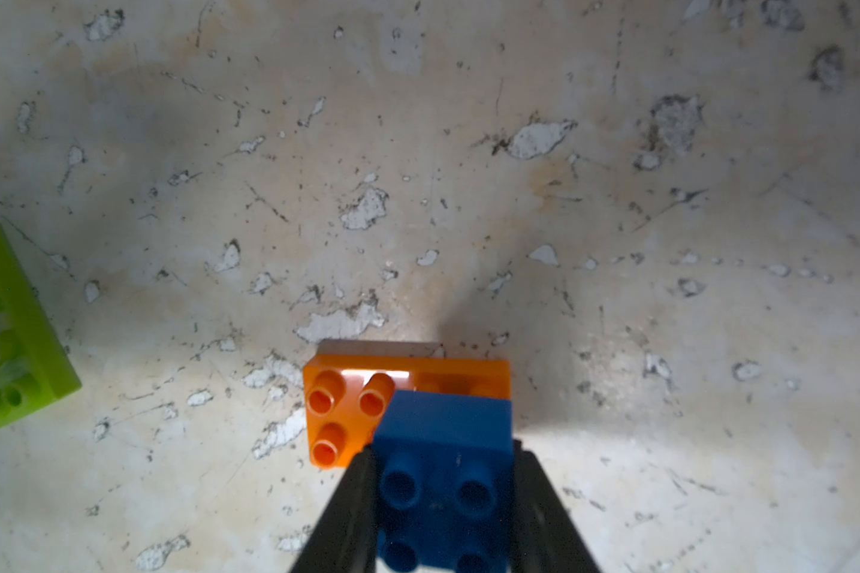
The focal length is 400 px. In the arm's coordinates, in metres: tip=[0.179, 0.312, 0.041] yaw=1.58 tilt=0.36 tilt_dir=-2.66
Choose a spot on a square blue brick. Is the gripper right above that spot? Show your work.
Square blue brick: at (446, 492)
Going straight down, the gripper lands at: (432, 475)
Error right in the image ~ 0.005 m
Error up in the image ~ 0.006 m (measured parallel to the ground, though from here the point appears below the landing spot)
Image right, in the arm's axes = (cos(yaw), sin(yaw)) = (cos(1.58), sin(1.58)) = (-0.009, 1.000)
Image up, in the arm's axes = (-sin(yaw), cos(yaw)) = (-1.000, -0.009)
Move = error right * image right + error up * image up = 0.005 * (-0.009, 1.000) + 0.006 * (-1.000, -0.009) = (-0.006, 0.005) m
Goal = tip + move = (0.179, 0.312) + (-0.006, 0.005) = (0.173, 0.317) m
Distance to move = sqrt((-0.006)**2 + 0.005**2) = 0.008 m
Lined up (within 0.02 m)? 0.008 < 0.02, so yes
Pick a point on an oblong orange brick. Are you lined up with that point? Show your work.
Oblong orange brick: at (337, 411)
Going straight down, the gripper lands at: (432, 475)
Error right in the image ~ -0.031 m
Error up in the image ~ 0.002 m
Image right, in the arm's axes = (cos(yaw), sin(yaw)) = (cos(1.58), sin(1.58)) = (-0.009, 1.000)
Image up, in the arm's axes = (-sin(yaw), cos(yaw)) = (-1.000, -0.009)
Move = error right * image right + error up * image up = -0.031 * (-0.009, 1.000) + 0.002 * (-1.000, -0.009) = (-0.002, -0.031) m
Goal = tip + move = (0.179, 0.312) + (-0.002, -0.031) = (0.177, 0.281) m
Distance to move = sqrt((-0.002)**2 + (-0.031)**2) = 0.031 m
Lined up (within 0.02 m)? 0.031 >= 0.02, so no
